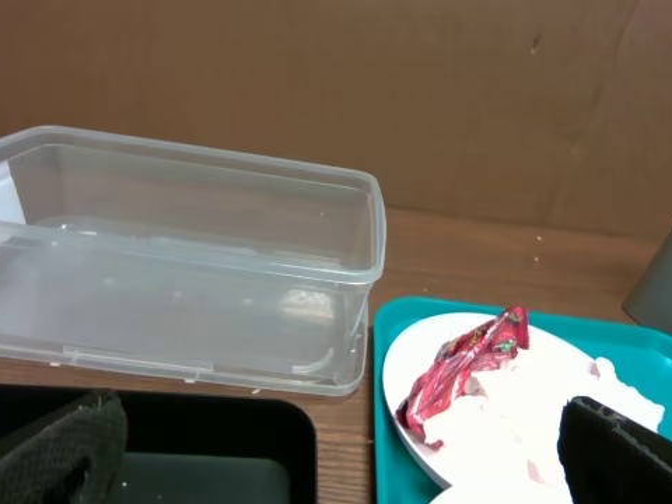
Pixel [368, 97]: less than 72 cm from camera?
yes
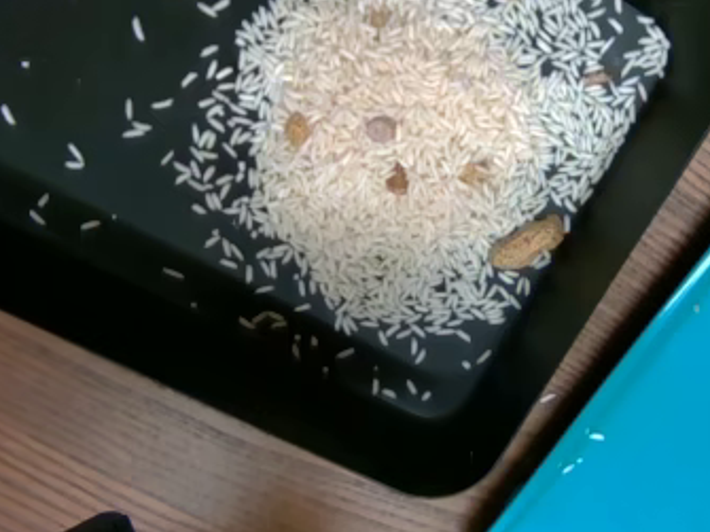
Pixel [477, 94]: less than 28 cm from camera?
yes
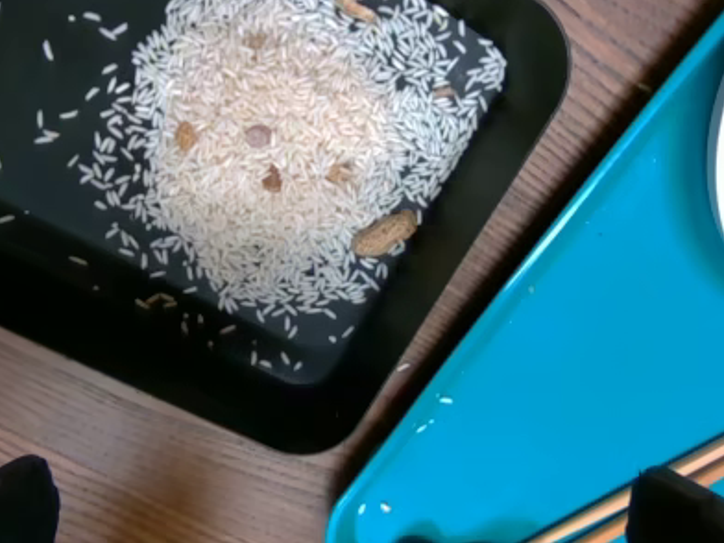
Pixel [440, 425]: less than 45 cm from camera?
yes
